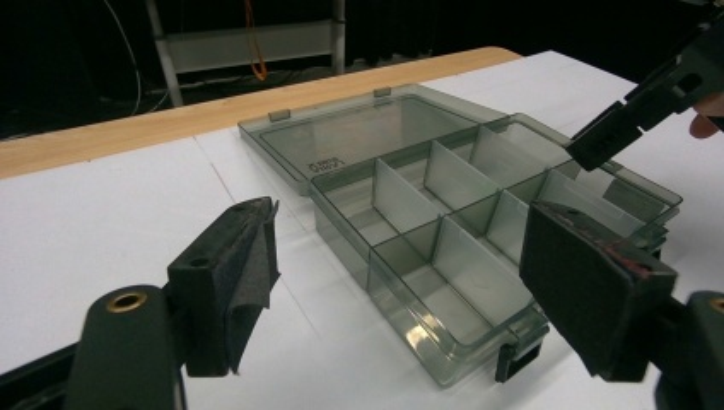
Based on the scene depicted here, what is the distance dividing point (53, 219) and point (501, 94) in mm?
433

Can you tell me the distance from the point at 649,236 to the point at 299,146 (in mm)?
242

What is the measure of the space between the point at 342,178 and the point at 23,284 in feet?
0.61

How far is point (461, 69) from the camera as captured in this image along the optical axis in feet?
1.72

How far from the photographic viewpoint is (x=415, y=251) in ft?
0.68

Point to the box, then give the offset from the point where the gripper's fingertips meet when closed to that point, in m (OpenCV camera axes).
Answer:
[444, 257], offset (0.037, 0.022, 0.099)

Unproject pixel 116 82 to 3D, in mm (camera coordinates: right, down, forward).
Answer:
(-982, -491, 1469)

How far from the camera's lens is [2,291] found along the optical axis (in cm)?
19.8

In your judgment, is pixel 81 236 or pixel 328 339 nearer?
pixel 328 339

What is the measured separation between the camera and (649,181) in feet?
0.79

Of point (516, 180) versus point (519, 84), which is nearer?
point (516, 180)

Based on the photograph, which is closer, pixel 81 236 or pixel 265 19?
pixel 81 236

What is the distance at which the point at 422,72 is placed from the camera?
0.51 m

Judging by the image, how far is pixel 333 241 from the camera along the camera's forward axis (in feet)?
0.74

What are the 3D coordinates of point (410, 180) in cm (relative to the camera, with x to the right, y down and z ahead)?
(3.6, -1.9, 27.6)

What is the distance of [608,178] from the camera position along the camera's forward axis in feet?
0.86

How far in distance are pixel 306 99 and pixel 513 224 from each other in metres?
0.29

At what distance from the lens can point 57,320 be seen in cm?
18.8
